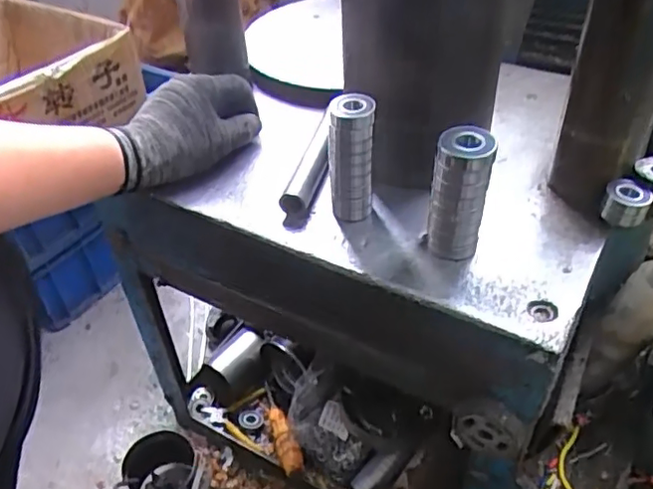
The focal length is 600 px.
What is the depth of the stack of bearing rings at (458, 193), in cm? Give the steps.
Opposite edges: (471, 125), (444, 259)
Real size ≈ 9.7 cm
Size in pixels = √((471 - 444)² + (259 - 125)²) = 137 px
Distance from the camera = focal length × real size / size in pixels = 600 × 9.7 / 137 = 42.5 cm
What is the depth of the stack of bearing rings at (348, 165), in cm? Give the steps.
Opposite edges: (352, 93), (352, 222)
Real size ≈ 10.0 cm
Size in pixels = 222 - 93 = 129 px
Distance from the camera = focal length × real size / size in pixels = 600 × 10.0 / 129 = 46.5 cm
